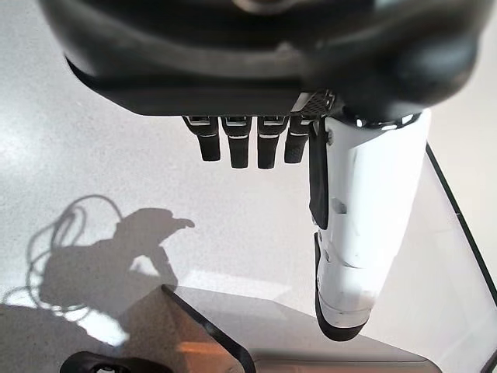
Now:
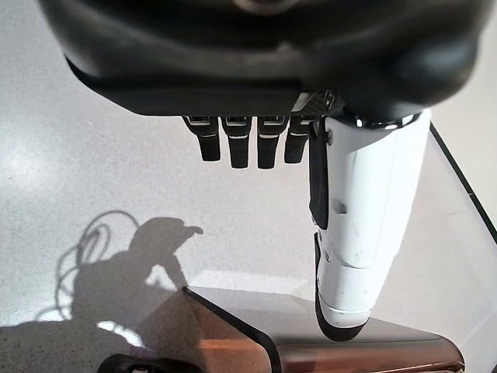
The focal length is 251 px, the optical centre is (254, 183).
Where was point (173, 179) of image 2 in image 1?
[162, 171]
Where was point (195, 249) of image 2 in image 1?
[178, 246]
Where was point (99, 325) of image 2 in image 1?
[67, 318]
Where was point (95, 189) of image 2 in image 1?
[78, 174]
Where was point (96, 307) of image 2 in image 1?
[66, 299]
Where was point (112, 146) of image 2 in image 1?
[100, 130]
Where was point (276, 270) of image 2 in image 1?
[261, 274]
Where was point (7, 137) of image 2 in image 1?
out of view
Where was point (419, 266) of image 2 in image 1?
[403, 282]
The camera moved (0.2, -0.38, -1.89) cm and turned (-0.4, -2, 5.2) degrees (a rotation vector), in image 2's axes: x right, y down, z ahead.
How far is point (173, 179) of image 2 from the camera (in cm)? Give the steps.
In image 1: (162, 171)
Lens distortion: small
Without the rotation = (162, 171) rotated by (0.4, 2, -5.2) degrees = (171, 177)
Parallax in x = 171 - 173 = -2 px, too small to triangulate
Depth ≈ 58.2 cm
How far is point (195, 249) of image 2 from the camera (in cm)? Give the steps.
In image 1: (178, 246)
Lens distortion: small
Without the rotation = (178, 246) rotated by (0.4, 2, -5.2) degrees = (193, 250)
Parallax in x = 193 - 195 = -2 px, too small to triangulate
Depth ≈ 54.5 cm
